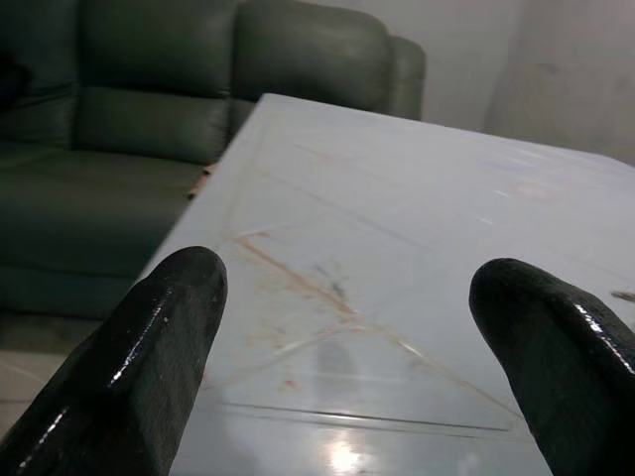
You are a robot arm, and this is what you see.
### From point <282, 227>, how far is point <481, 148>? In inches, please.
21.1 inches

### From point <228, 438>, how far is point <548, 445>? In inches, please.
4.6 inches

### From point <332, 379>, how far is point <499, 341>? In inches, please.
4.5 inches

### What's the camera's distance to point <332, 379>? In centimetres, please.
19.1 centimetres

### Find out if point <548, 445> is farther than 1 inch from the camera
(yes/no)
yes

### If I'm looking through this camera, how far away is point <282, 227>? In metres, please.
0.324 metres

